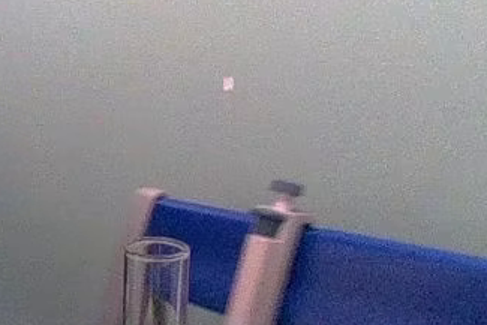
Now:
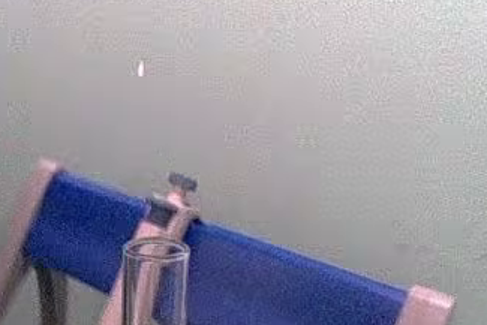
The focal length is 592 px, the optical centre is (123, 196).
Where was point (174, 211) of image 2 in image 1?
[283, 220]
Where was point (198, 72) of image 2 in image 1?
[288, 76]
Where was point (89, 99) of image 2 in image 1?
[181, 122]
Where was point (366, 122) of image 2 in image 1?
[482, 95]
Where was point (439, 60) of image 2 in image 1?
out of view
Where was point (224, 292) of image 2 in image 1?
[348, 297]
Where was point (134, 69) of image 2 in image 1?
[221, 85]
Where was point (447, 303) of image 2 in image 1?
out of view
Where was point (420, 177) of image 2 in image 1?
out of view
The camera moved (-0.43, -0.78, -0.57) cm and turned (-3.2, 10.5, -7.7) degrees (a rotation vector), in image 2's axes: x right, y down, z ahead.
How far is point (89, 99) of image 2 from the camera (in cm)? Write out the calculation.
Same point in image 1: (181, 122)
Lens distortion: small
Corrected for the turn = (181, 122) rotated by (3.2, -10.5, 7.7) degrees = (84, 90)
Shift in y = 90 - 99 = -9 px, too small to triangulate
Depth by eye ~ 56.2 cm
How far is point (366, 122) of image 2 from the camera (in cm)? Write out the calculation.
Same point in image 1: (482, 95)
Lens distortion: small
Corrected for the turn = (482, 95) rotated by (3.2, -10.5, 7.7) degrees = (361, 110)
Shift in y = 110 - 122 = -12 px
Pixels from centre = 110 - 196 = -86 px
Depth = (focal length * move down - pixels from centre * move ahead) / shift = (592 * (-0.78) - (-86) * (-0.57)) / (-12) = (-461.76 - 49.02) / (-12) = -510.78 / (-12) = 42.6 cm
